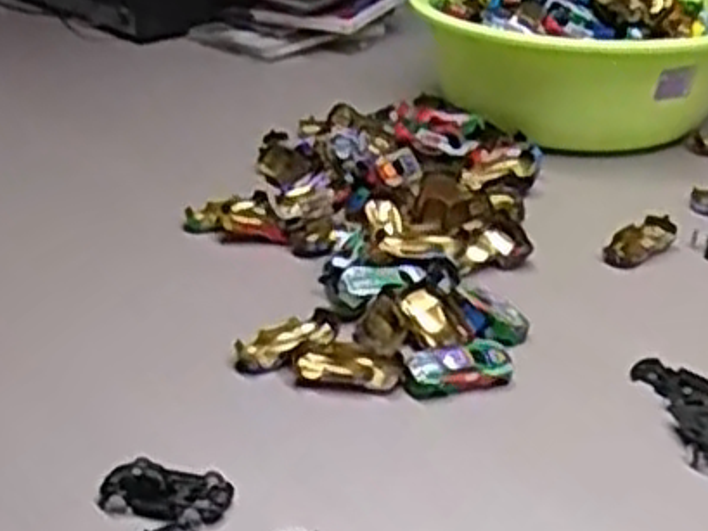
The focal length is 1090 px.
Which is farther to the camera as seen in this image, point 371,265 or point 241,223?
point 241,223

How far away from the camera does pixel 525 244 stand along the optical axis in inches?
30.63

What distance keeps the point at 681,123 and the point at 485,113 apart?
0.600 feet

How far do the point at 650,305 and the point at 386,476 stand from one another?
25.4 cm

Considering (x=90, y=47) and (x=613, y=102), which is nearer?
(x=613, y=102)

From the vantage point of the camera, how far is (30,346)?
58.12 inches

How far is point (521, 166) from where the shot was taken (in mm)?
883

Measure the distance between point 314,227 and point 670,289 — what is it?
255 mm

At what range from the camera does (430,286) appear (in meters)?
0.701

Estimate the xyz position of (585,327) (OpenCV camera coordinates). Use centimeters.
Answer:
(14.8, 4.0, 69.8)

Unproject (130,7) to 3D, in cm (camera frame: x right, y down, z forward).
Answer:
(-26.4, -30.5, 127.1)

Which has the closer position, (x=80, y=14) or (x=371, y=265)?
(x=371, y=265)

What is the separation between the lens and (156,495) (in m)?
0.538

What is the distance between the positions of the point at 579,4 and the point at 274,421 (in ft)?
1.863

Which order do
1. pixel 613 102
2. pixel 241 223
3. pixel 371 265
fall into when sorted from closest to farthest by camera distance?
pixel 371 265 → pixel 241 223 → pixel 613 102

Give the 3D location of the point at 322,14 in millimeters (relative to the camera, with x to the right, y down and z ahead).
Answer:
(-35, -284, 1219)

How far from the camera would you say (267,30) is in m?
1.249

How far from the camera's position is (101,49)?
130.4 centimetres

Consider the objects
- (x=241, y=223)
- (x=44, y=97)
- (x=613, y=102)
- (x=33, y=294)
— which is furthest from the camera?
(x=33, y=294)

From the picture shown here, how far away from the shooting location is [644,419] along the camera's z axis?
607 mm

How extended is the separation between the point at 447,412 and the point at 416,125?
35.1 centimetres

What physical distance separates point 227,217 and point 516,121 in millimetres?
276

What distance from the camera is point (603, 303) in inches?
28.67
